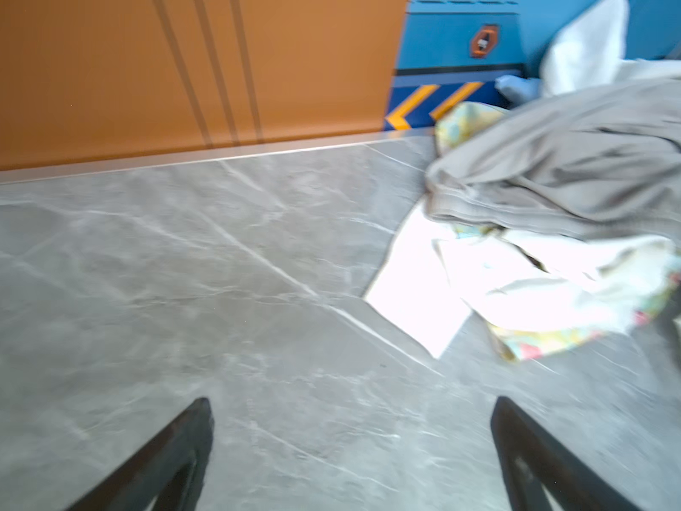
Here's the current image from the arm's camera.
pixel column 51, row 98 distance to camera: 337 mm
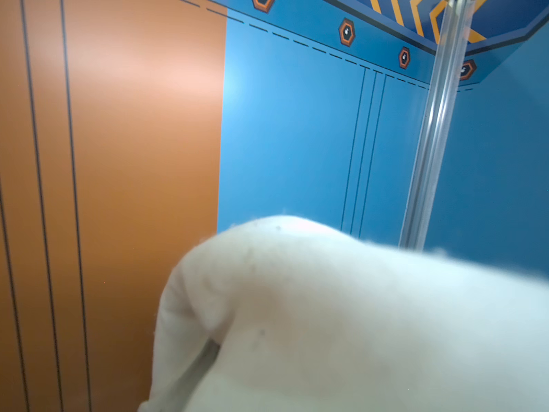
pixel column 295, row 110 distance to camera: 442 mm
